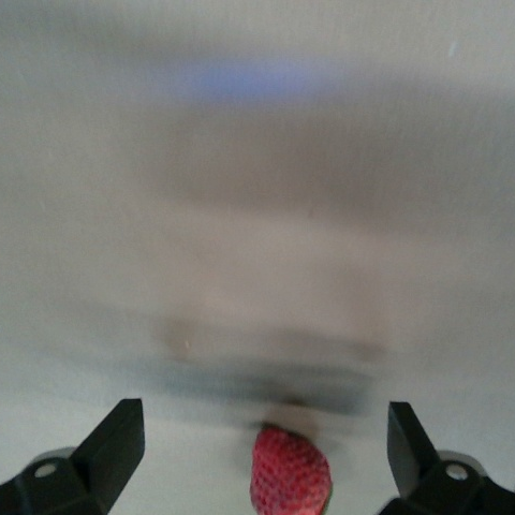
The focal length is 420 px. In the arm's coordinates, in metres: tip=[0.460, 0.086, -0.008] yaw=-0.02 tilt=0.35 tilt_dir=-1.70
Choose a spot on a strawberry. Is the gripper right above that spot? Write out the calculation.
Strawberry: at (291, 472)
Where the gripper would land: (270, 410)
Gap right in the image ~ 0.009 m
Gap up in the image ~ -0.008 m
Image right, in the arm's axes = (cos(yaw), sin(yaw)) = (cos(-0.02), sin(-0.02)) = (1.000, -0.020)
Image up, in the arm's axes = (-sin(yaw), cos(yaw)) = (0.020, 1.000)
Move = gap right * image right + gap up * image up = 0.009 * (1.000, -0.020) + (-0.008) * (0.020, 1.000) = (0.009, -0.008) m
New position = tip + move = (0.460, 0.086) + (0.009, -0.008) = (0.469, 0.078) m
Length of the move = sqrt(0.009**2 + (-0.008)**2) = 0.012 m
Lined up (within 0.02 m)? 0.012 < 0.02, so yes
